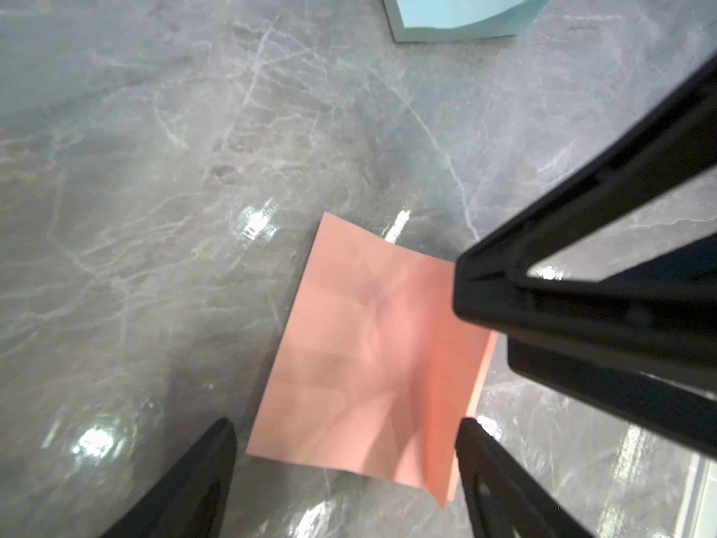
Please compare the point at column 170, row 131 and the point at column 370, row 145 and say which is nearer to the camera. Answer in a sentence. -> Between the point at column 170, row 131 and the point at column 370, row 145, the one that comes first in depth is the point at column 170, row 131.
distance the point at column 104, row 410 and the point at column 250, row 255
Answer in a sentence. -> Taking depth into account, the point at column 104, row 410 and the point at column 250, row 255 are 6.0 cm apart.
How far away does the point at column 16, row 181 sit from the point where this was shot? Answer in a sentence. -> Seen from the camera, the point at column 16, row 181 lies at a depth of 8.3 cm.
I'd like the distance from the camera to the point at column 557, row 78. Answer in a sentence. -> The point at column 557, row 78 sits 16.7 cm from the camera.
